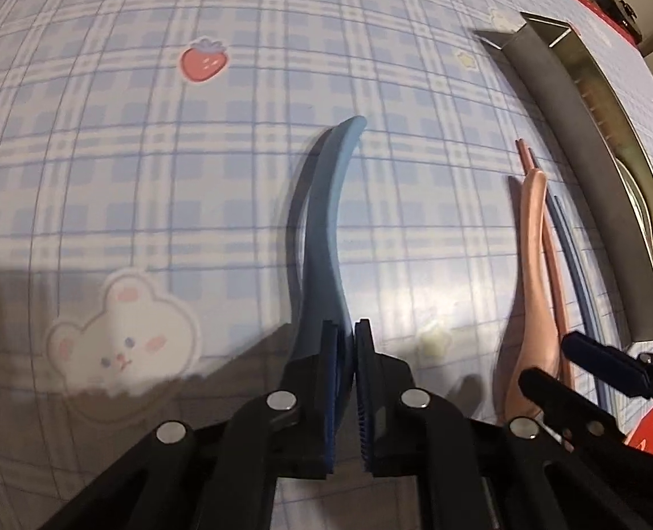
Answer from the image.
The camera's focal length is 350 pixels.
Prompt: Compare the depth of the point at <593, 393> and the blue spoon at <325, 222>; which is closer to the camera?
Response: the blue spoon at <325, 222>

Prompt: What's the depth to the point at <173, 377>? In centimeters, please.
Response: 12.2 centimeters

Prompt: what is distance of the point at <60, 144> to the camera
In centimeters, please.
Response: 12.1 centimeters

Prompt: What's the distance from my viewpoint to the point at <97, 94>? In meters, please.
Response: 0.129 meters

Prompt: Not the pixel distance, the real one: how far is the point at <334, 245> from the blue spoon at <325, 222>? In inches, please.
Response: 0.4 inches

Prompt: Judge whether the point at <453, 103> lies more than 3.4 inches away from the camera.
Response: yep

